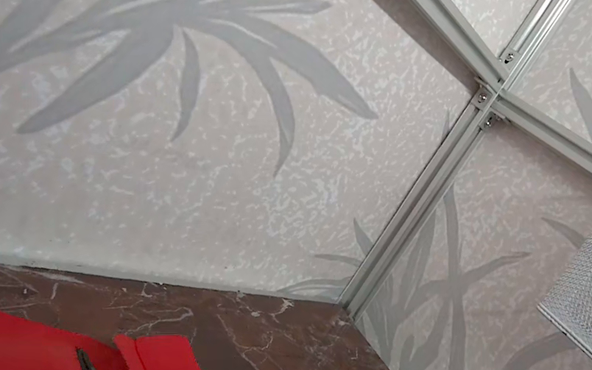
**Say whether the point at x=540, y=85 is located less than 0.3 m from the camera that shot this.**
no

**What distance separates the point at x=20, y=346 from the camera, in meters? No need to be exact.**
about 0.35 m

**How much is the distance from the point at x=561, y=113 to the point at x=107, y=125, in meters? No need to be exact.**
about 0.54 m

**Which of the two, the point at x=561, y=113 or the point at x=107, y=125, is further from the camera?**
the point at x=561, y=113

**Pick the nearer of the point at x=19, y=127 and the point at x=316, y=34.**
the point at x=19, y=127

